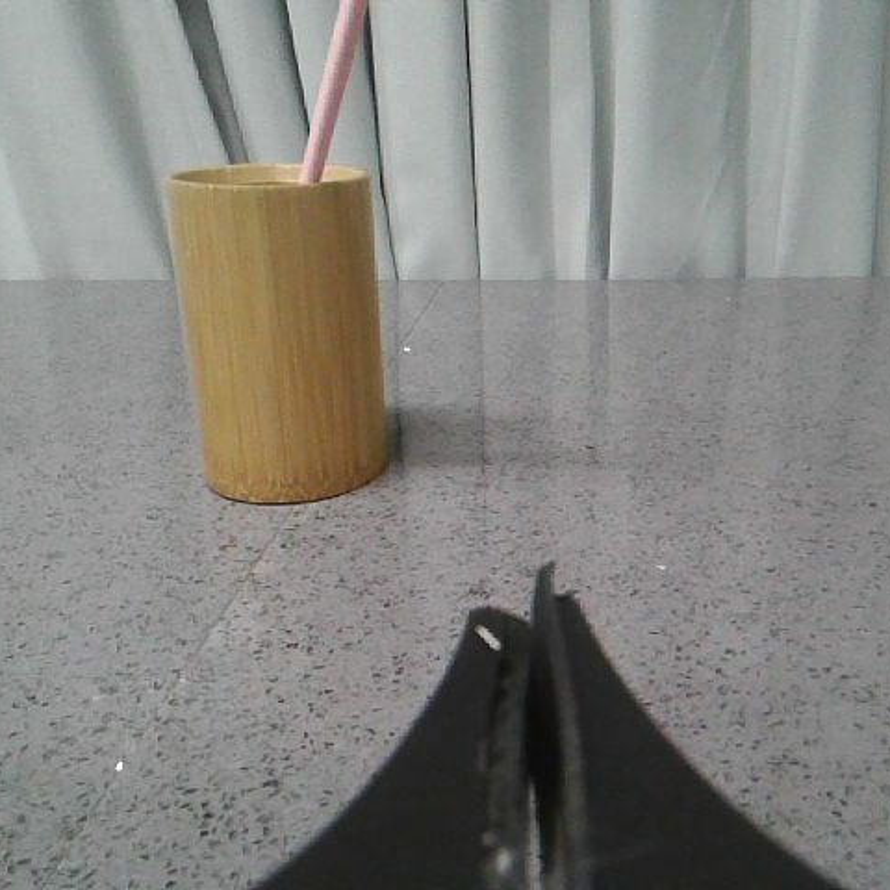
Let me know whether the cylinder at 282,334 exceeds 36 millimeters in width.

yes

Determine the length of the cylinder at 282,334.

149 millimeters

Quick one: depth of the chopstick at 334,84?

325 millimeters

